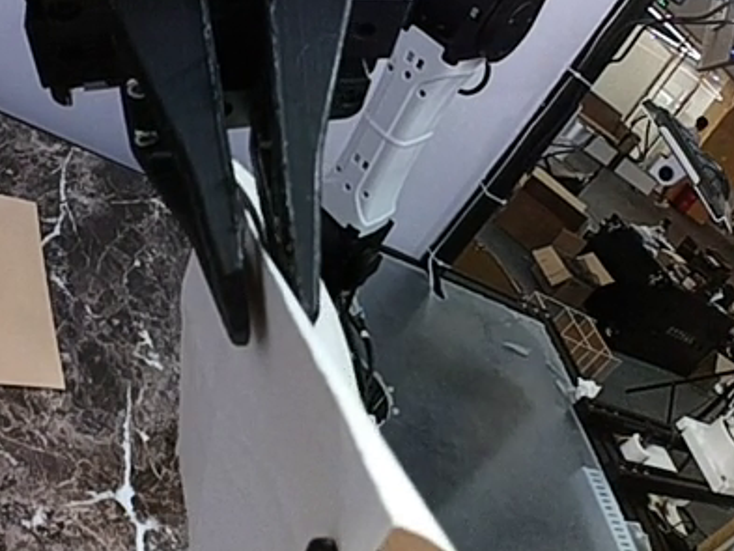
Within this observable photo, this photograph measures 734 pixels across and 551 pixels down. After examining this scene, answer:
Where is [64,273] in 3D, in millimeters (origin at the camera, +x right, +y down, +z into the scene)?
(-264, 2, 519)

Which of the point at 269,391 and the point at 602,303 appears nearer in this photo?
the point at 269,391

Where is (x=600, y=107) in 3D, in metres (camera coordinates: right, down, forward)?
(0.324, -0.225, 0.822)

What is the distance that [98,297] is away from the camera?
524 mm

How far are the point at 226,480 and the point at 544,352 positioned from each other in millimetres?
902

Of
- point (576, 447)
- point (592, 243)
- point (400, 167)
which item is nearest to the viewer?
point (400, 167)

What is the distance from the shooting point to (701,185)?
2.264 ft

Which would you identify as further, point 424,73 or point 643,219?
point 643,219

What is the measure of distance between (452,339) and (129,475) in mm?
510

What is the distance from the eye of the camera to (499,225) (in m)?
3.925

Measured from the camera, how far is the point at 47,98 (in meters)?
0.697

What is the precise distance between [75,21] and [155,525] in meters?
0.364

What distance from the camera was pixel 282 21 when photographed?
5.05 inches

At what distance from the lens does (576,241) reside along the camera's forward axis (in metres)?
3.807

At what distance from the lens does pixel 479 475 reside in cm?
65.2

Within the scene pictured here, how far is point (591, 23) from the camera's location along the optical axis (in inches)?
29.60

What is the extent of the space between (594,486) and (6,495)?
26.64 inches

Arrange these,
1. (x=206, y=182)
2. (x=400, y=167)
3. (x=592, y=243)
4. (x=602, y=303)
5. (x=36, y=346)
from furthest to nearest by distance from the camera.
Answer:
1. (x=592, y=243)
2. (x=602, y=303)
3. (x=400, y=167)
4. (x=36, y=346)
5. (x=206, y=182)

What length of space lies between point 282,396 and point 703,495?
1014 millimetres

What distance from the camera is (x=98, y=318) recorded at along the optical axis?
1.665ft

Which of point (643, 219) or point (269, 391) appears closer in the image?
point (269, 391)

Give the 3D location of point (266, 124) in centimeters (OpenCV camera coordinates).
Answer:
(-2.1, -3.2, 13.3)

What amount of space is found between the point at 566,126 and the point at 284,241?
0.779 m
